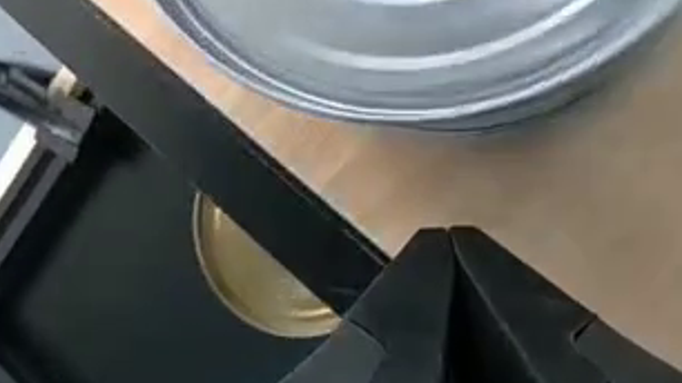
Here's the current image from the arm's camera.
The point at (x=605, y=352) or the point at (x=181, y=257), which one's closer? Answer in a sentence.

From the camera's viewpoint, the closer of the point at (x=181, y=257) and the point at (x=605, y=352) is the point at (x=605, y=352).

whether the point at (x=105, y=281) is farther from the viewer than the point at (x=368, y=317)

yes

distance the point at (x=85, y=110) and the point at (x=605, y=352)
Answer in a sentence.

The real-world distance between the point at (x=85, y=110) and the point at (x=605, y=352) is approximately 30.3 centimetres.

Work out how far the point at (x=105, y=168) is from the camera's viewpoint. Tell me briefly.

The scene depth at the point at (x=105, y=168) is 35.2 centimetres.

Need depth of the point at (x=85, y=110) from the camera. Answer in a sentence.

The distance between the lens and the point at (x=85, y=110) is 33.1 centimetres.

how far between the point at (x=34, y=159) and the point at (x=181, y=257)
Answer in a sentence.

The direct distance between the point at (x=34, y=159) and the point at (x=181, y=257) works out to 8.5 centimetres.

